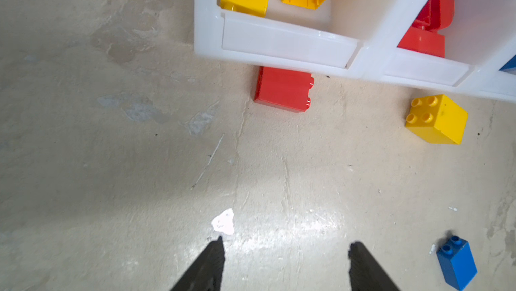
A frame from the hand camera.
Would you say the end effector should go up or down, in its camera view, to point directly at the red lego at (283, 89)? -> up
What forward distance along the tool axis separates the fingertips from the red lego at (283, 89)? -> 97 millimetres
State the lateral offset of the red lego at (283, 89) with respect to the gripper tips. -> 5 millimetres left
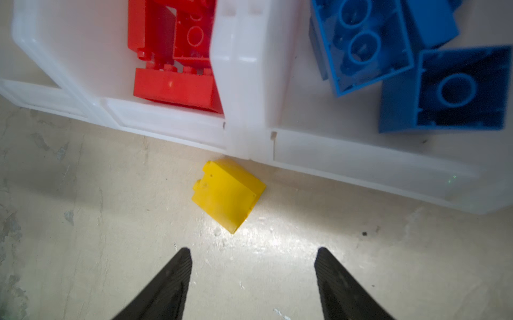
Would you say the end effector should go up or down, in its camera view, to point directly at the loose yellow lego at (227, 195)? -> up
What forward distance along the tool axis separates the fingertips from the loose yellow lego at (227, 195)? -> 36 millimetres
State the lateral offset of the loose yellow lego at (227, 195) with respect to the gripper tips. -> 18 millimetres left
